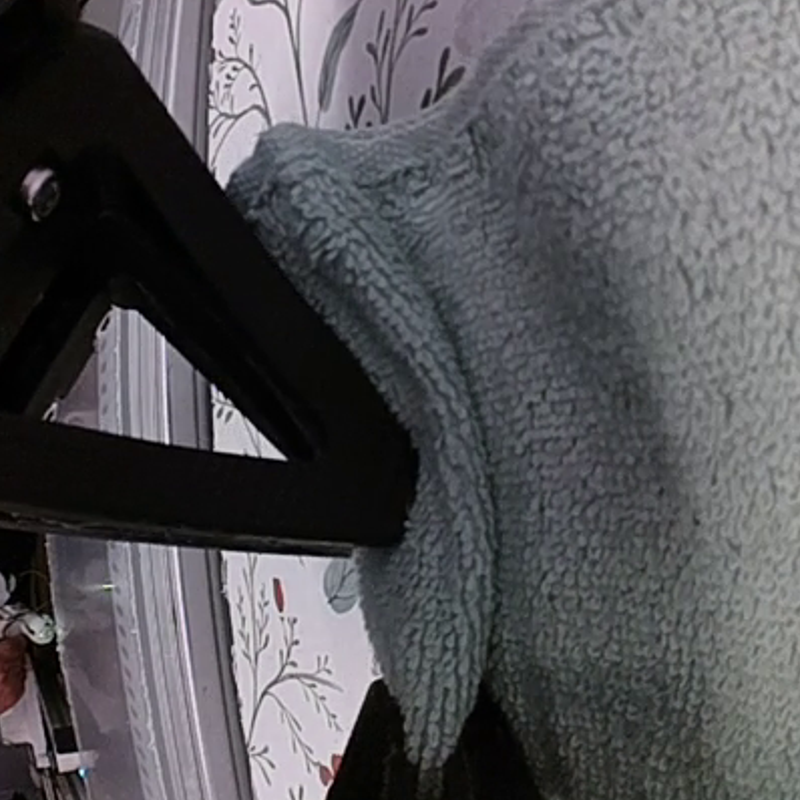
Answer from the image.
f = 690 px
- Please give the horizontal and the vertical move that line up the jaws with the pale sage green terry towel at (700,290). Measure in millimetres. Digits only. Positive means right and up.
= (24, 67)
- How far from the camera would you say the pale sage green terry towel is? Measure in millimetres. Digits only.
= 59
